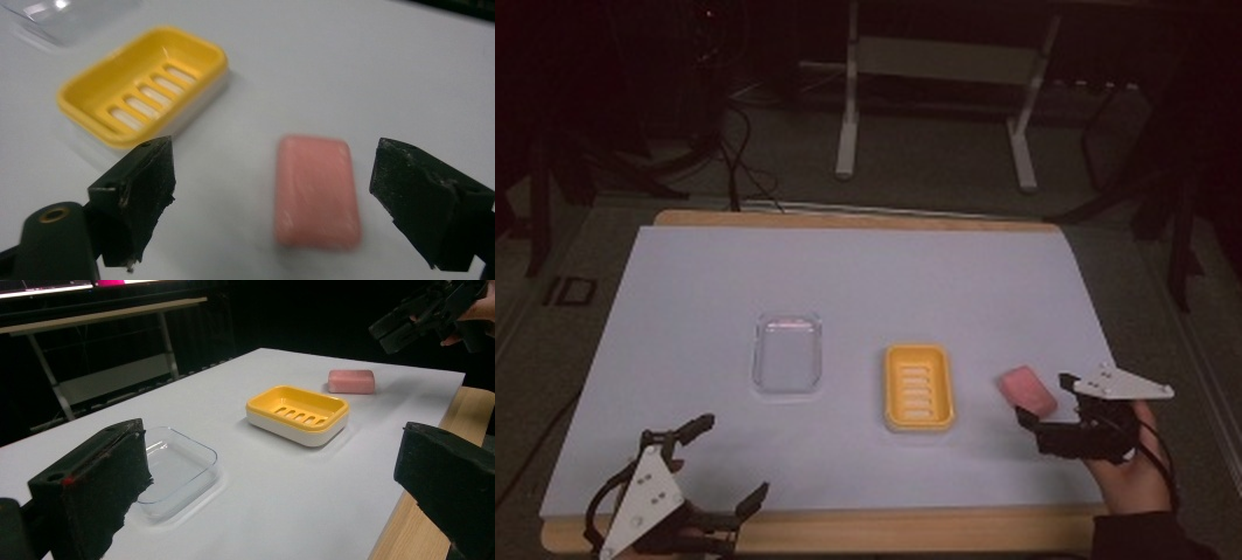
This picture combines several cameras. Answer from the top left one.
Query: From the camera, how far is the pink soap bar at (x=317, y=189)?
Result: 6.4 inches
Query: What's the camera depth reading for pixel (x=131, y=147)?
Result: 7.0 inches
Query: Pixel (x=180, y=107) — depth?
Result: 7.8 inches
Query: What distance separates pixel (x=377, y=15) from the camera?
Result: 13.6 inches
Query: What is the distance between the camera and pixel (x=208, y=83)?
Result: 8.5 inches
Query: What's the range from the camera to pixel (x=15, y=136)?
Result: 8.6 inches
Query: Has pixel (x=333, y=113) got more than 7.6 inches of space between it and the camera? Return a boolean.
Result: true
